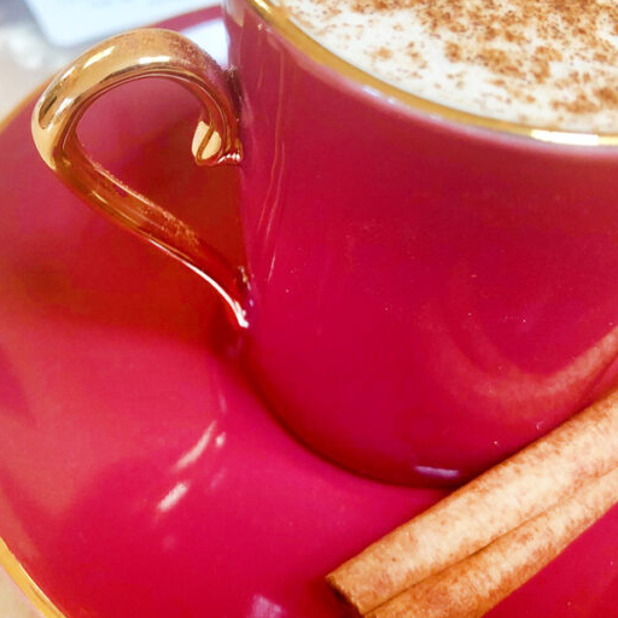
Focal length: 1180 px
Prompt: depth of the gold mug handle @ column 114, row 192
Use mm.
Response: 124 millimetres

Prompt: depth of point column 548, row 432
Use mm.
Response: 127 millimetres

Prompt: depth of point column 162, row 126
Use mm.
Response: 152 millimetres

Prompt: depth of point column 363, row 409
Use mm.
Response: 124 millimetres

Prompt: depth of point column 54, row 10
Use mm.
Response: 192 millimetres

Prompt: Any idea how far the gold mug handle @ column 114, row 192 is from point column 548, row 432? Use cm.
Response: 5.3 centimetres

